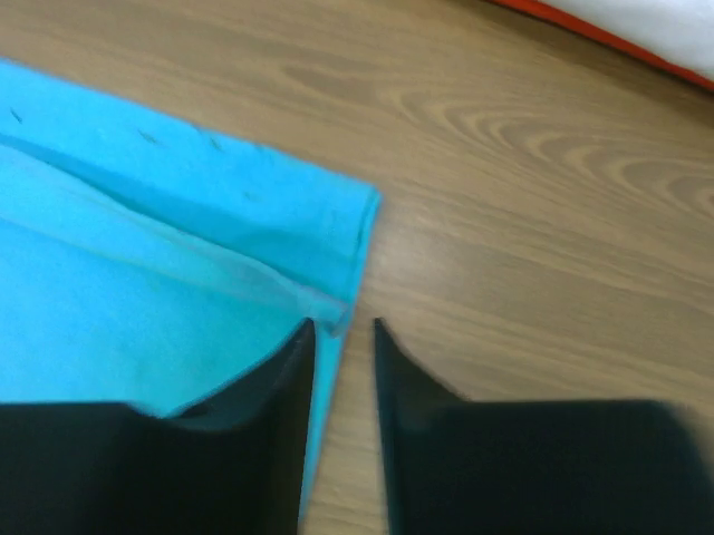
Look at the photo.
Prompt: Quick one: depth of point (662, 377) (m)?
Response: 0.22 m

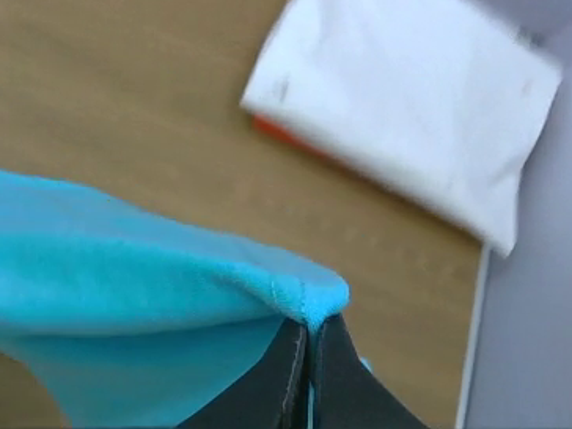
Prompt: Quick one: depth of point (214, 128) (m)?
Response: 0.52 m

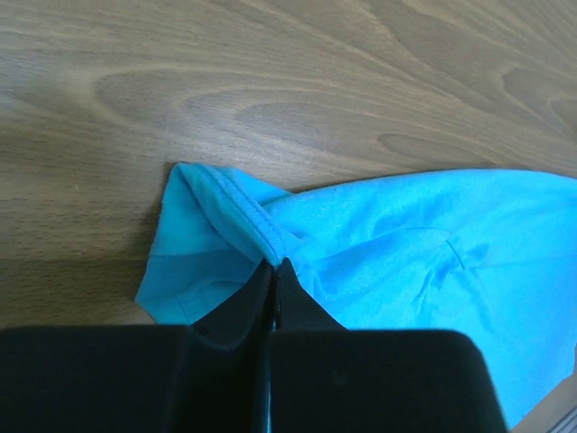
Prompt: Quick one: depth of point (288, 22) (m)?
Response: 0.16 m

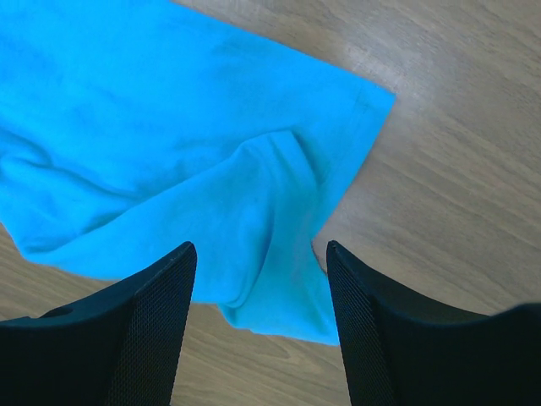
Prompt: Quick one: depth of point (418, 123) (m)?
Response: 0.18 m

